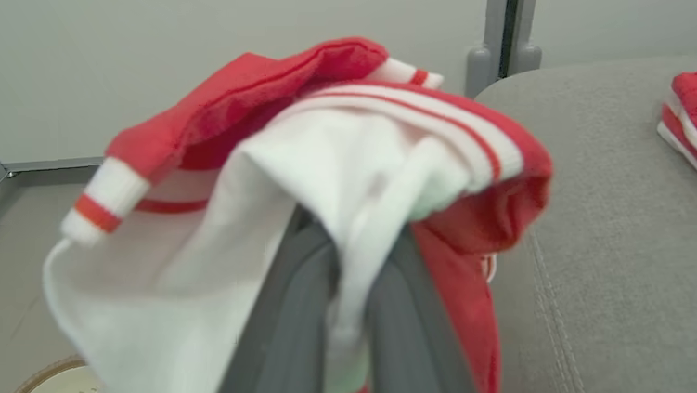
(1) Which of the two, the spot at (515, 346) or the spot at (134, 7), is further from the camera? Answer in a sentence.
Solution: My answer is the spot at (134, 7).
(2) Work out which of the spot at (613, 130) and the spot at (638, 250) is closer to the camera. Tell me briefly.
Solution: The spot at (638, 250), it seems.
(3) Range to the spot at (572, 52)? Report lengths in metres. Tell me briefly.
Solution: About 0.721 meters from the camera.
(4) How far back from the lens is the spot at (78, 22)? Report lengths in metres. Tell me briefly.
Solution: Roughly 0.685 meters.
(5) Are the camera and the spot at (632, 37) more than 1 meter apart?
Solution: no
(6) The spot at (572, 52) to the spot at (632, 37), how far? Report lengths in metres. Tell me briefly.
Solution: Straight line: 0.095 meters.
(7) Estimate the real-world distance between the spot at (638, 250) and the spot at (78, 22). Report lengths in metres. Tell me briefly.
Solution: About 0.791 meters apart.
